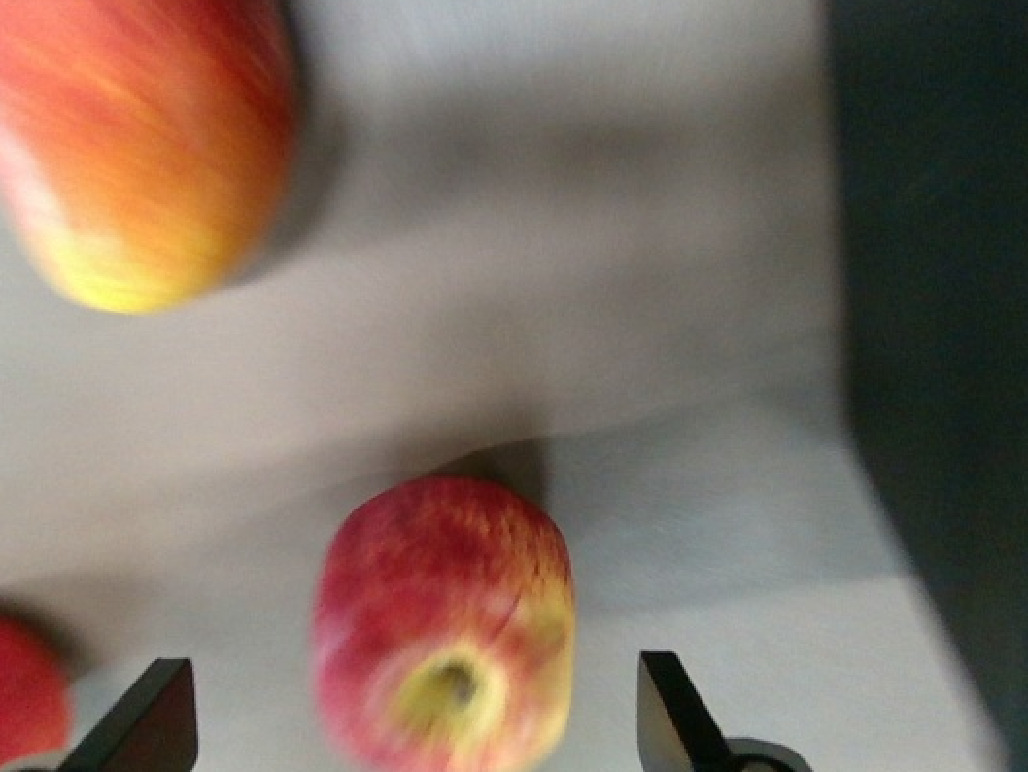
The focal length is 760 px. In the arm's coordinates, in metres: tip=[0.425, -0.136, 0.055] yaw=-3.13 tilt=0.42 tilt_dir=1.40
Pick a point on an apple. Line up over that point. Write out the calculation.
Apple: at (444, 629)
Spot straight below the gripper: (424, 652)
Error right in the picture ≈ 0.004 m
Error up in the picture ≈ 0.005 m
Picture right, in the arm's axes = (cos(yaw), sin(yaw)) = (cos(-3.13), sin(-3.13)) = (-1.000, -0.012)
Picture up, in the arm's axes = (-sin(yaw), cos(yaw)) = (0.012, -1.000)
Move = error right × picture right + error up × picture up = 0.004 × (-1.000, -0.012) + 0.005 × (0.012, -1.000) = (-0.004, -0.005) m
New position = tip + move = (0.425, -0.136) + (-0.004, -0.005) = (0.421, -0.141) m
Length of the move = √((-0.004)² + (-0.005)²) = 0.006 m
Lined up already (within 0.02 m)? 0.006 < 0.02, so yes
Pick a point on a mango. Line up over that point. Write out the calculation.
Mango: at (94, 98)
Spot straight below the gripper: (424, 652)
Error right in the picture ≈ -0.049 m
Error up in the picture ≈ 0.118 m
Picture right, in the arm's axes = (cos(yaw), sin(yaw)) = (cos(-3.13), sin(-3.13)) = (-1.000, -0.012)
Picture up, in the arm's axes = (-sin(yaw), cos(yaw)) = (0.012, -1.000)
Move = error right × picture right + error up × picture up = -0.049 × (-1.000, -0.012) + 0.118 × (0.012, -1.000) = (0.050, -0.117) m
New position = tip + move = (0.425, -0.136) + (0.050, -0.117) = (0.475, -0.253) m
Length of the move = √(0.050² + (-0.117)²) = 0.127 m
Lined up already (within 0.02 m)? 0.127 ≥ 0.02, so no
